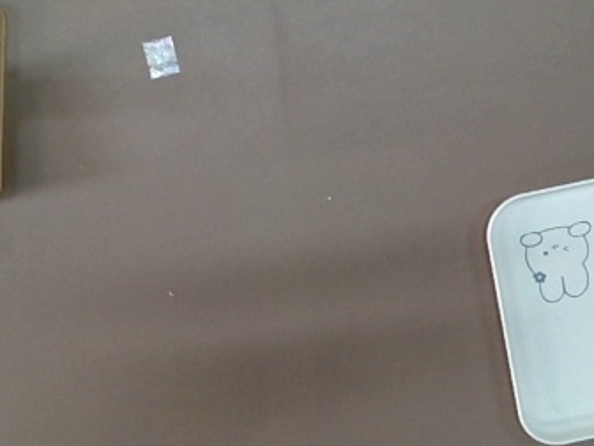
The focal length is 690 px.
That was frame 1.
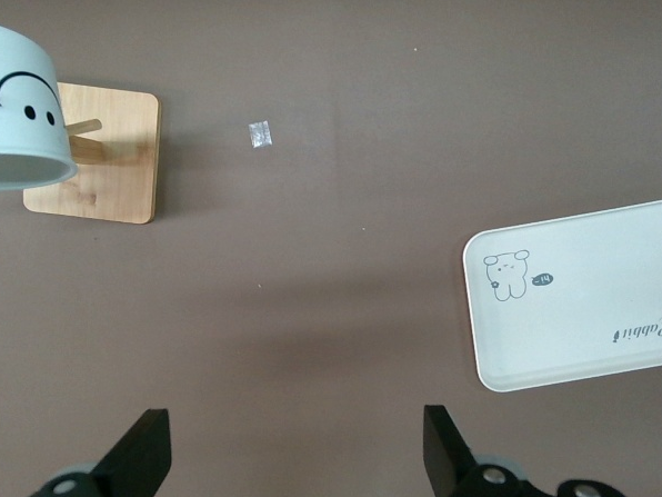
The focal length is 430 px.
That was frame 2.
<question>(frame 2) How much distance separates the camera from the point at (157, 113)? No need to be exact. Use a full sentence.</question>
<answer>The camera depth at the point at (157, 113) is 52 centimetres.</answer>
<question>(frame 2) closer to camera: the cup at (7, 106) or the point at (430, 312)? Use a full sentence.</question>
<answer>Depth-wise, of the cup at (7, 106) and the point at (430, 312), the nearer is the cup at (7, 106).</answer>
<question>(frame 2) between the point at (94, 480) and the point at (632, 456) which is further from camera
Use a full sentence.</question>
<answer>Of the two, the point at (94, 480) and the point at (632, 456), the farther is the point at (632, 456).</answer>
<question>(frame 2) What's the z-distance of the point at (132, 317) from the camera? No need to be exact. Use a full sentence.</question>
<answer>The point at (132, 317) appears at a camera distance of 56 centimetres.</answer>
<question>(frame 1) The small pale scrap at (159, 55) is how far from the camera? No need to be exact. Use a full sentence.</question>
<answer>Along the camera's viewing axis, the small pale scrap at (159, 55) is 55 centimetres out.</answer>
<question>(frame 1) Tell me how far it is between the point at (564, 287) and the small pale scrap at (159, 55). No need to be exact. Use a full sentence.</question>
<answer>The Euclidean distance from the point at (564, 287) to the small pale scrap at (159, 55) measures 38 centimetres.</answer>
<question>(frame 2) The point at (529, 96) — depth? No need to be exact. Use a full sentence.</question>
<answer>The distance from the camera to the point at (529, 96) comes out to 54 centimetres.</answer>
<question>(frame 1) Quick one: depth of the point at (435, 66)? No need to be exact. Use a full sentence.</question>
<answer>The estimated depth of the point at (435, 66) from the camera is 55 centimetres.</answer>
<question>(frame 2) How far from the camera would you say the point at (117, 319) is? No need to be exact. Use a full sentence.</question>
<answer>The point at (117, 319) sits 56 centimetres from the camera.</answer>
